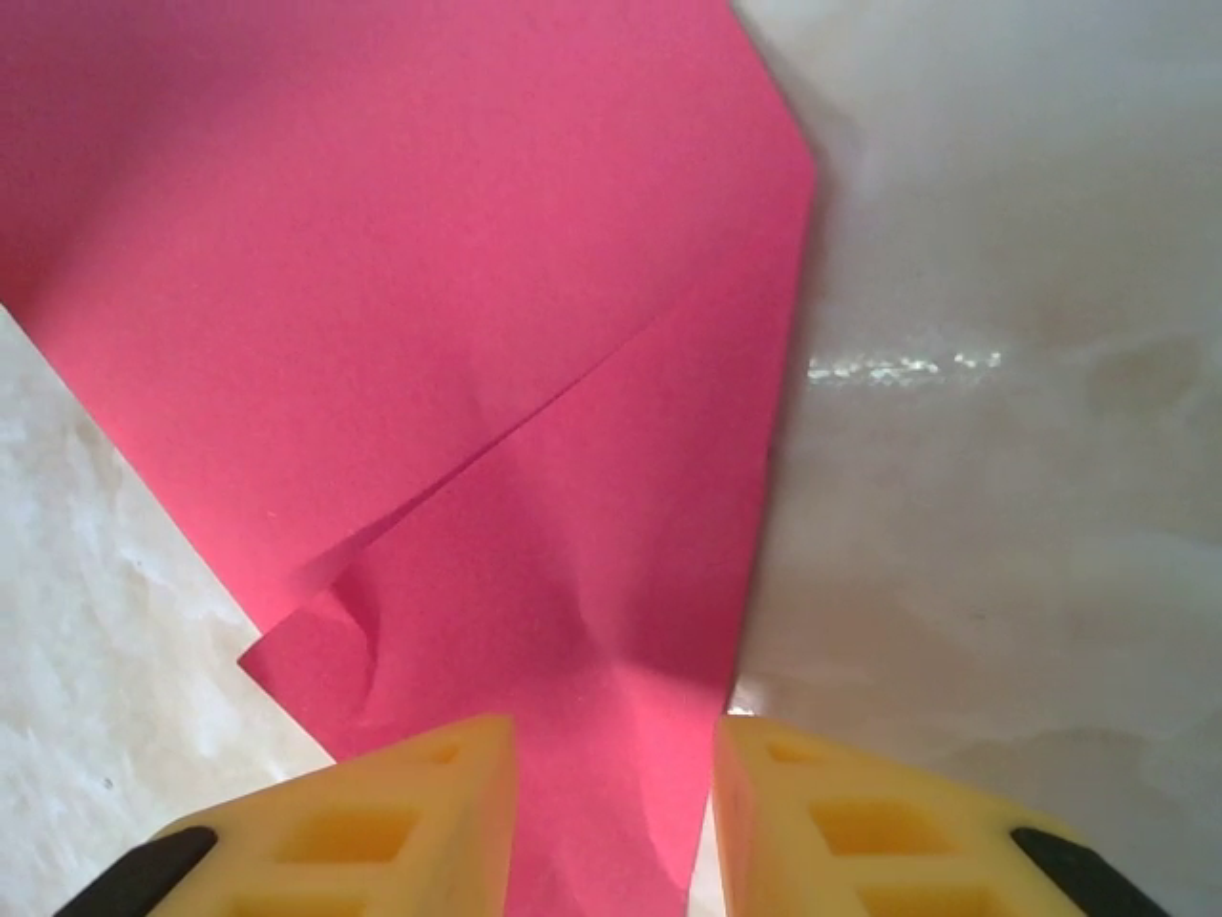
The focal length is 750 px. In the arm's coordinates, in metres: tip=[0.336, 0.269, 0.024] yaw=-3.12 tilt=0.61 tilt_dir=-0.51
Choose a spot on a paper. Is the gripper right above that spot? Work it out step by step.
Paper: at (413, 287)
Where the gripper would land: (665, 707)
Gap right in the picture ≈ -0.042 m
Gap up in the picture ≈ 0.059 m
Picture right, in the arm's axes = (cos(yaw), sin(yaw)) = (cos(-3.12), sin(-3.12)) = (-1.000, -0.022)
Picture up, in the arm's axes = (-sin(yaw), cos(yaw)) = (0.022, -1.000)
Move = gap right · picture right + gap up · picture up = -0.042 · (-1.000, -0.022) + 0.059 · (0.022, -1.000) = (0.043, -0.058) m
Target = tip + move = (0.336, 0.269) + (0.043, -0.058) = (0.379, 0.211) m
Distance to move = √(0.043² + (-0.058)²) = 0.072 m
Lined up (within 0.02 m)? 0.072 ≥ 0.02, so no
